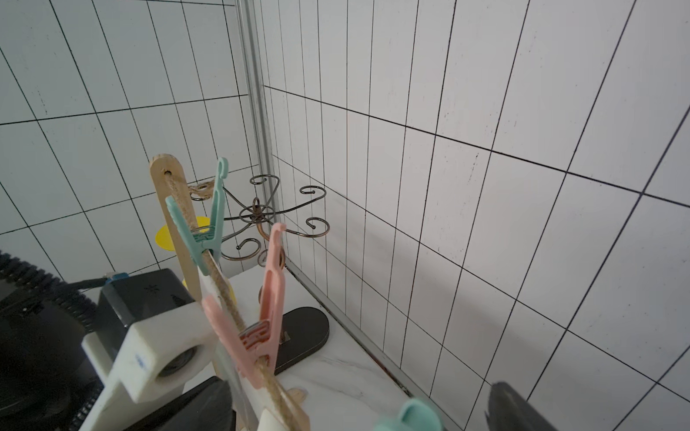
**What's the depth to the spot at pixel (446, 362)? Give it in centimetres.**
48.9 centimetres

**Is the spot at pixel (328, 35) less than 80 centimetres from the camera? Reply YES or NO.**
YES

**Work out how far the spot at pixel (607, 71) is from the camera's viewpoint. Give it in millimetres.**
234 millimetres

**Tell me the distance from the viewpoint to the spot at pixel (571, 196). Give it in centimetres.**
27.6 centimetres

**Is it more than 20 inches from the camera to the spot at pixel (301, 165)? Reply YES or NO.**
YES

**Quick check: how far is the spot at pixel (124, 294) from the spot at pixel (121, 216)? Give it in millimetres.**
665 millimetres

